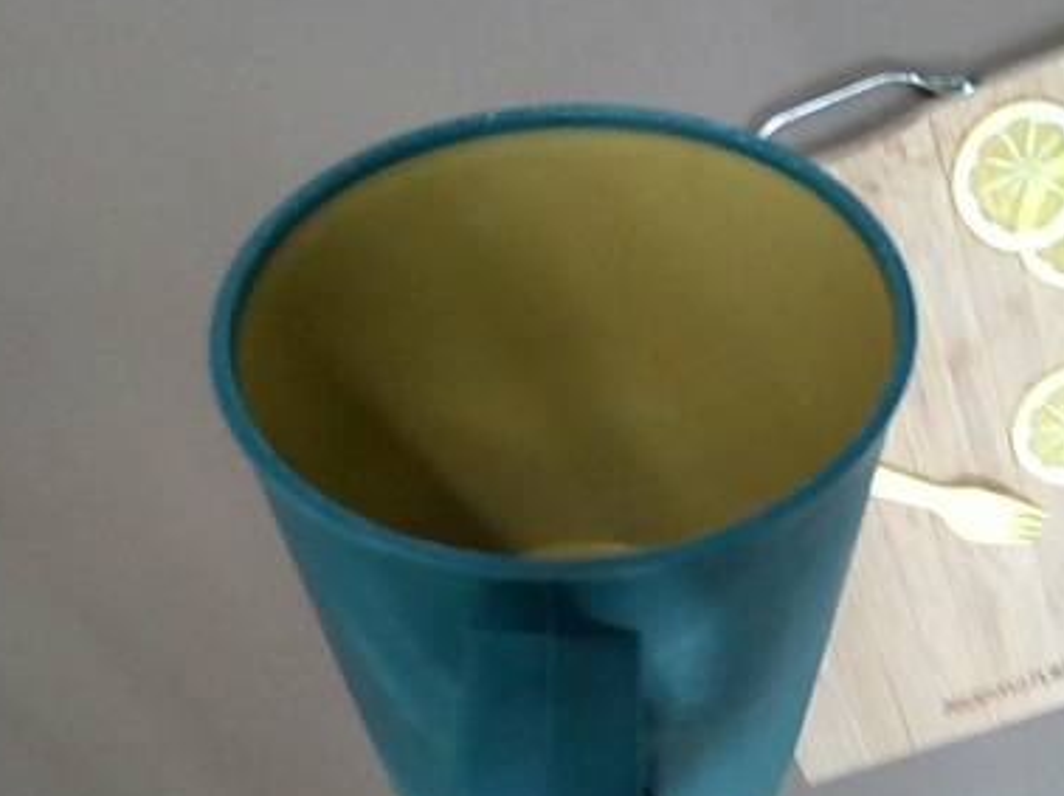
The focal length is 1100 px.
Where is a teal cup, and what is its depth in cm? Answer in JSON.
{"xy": [564, 364], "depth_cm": 16.4}
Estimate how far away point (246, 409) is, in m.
0.11
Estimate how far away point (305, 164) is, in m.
0.46
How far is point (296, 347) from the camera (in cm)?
13.2
